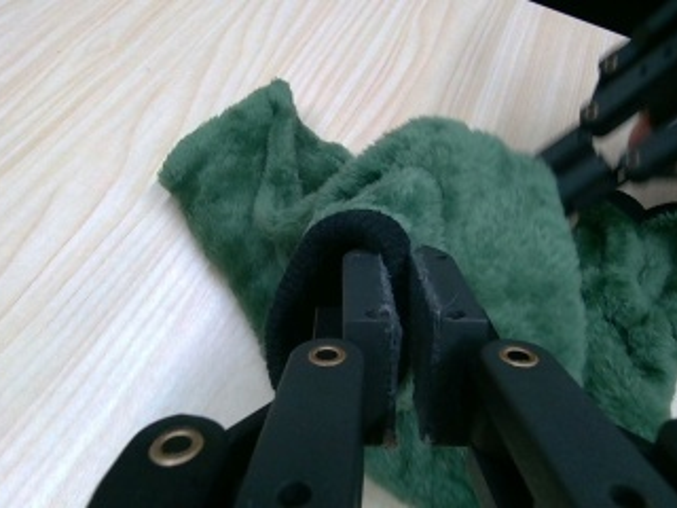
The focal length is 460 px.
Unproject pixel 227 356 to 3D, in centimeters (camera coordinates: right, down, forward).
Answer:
(-4.5, 4.2, 19.0)

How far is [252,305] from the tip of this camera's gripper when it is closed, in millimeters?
97

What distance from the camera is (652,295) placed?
0.203 m

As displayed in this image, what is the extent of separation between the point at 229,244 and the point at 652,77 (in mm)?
191

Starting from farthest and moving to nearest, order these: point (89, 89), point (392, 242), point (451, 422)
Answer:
point (89, 89) > point (392, 242) > point (451, 422)

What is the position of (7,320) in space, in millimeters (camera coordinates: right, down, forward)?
(-134, 27, 189)

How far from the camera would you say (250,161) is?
0.728ft

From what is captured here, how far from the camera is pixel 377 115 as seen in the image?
0.267 meters

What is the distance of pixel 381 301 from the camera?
84mm

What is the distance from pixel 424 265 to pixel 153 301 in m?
0.142

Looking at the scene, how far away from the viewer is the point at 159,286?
0.202 meters

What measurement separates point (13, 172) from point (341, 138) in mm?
162

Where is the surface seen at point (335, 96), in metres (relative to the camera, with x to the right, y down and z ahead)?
(-0.002, -0.093, 0.271)

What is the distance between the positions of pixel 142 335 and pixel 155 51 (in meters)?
0.176

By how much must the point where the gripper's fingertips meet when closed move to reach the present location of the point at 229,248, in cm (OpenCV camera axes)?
(-6.0, -1.0, 8.8)

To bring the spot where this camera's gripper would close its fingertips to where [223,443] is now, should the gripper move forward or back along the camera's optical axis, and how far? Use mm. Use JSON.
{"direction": "back", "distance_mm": 55}

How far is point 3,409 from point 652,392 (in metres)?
0.253

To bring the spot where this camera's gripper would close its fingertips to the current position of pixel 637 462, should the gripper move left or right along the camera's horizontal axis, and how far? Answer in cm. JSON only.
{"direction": "right", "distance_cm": 2.0}

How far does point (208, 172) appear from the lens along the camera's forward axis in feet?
0.708

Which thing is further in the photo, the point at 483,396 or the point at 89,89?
the point at 89,89

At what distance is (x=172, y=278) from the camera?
205mm

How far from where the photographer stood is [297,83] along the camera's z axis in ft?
0.895

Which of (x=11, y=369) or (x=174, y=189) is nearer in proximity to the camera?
(x=11, y=369)

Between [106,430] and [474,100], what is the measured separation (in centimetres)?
26.0

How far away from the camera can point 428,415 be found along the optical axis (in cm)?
8.1

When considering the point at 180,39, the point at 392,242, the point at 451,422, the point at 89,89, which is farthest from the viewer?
the point at 180,39

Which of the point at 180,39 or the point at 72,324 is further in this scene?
the point at 180,39
